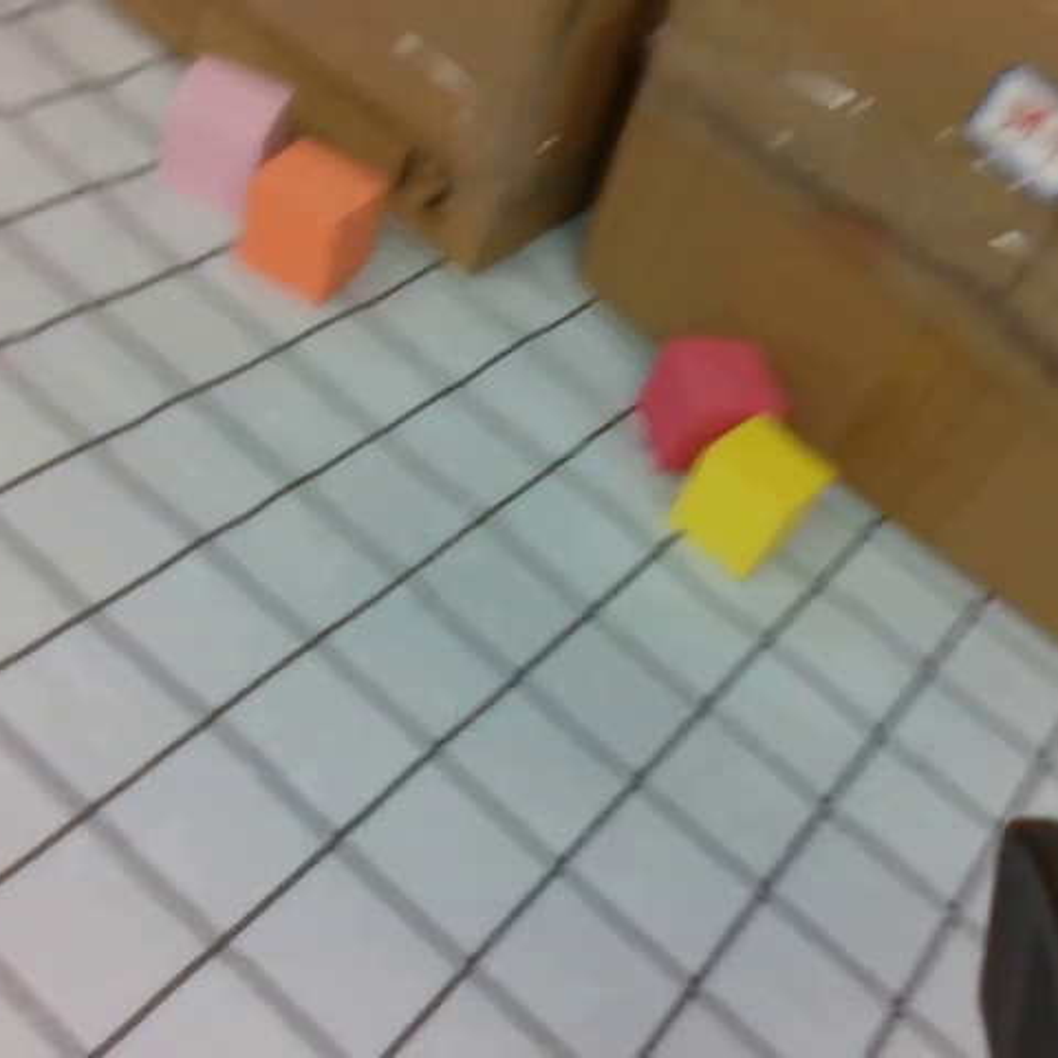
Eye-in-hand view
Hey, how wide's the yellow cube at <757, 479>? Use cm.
4.9 centimeters
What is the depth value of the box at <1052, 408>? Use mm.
430 millimeters
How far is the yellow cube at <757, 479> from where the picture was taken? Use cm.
43.5 centimeters
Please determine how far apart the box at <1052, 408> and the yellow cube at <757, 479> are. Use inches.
3.8 inches
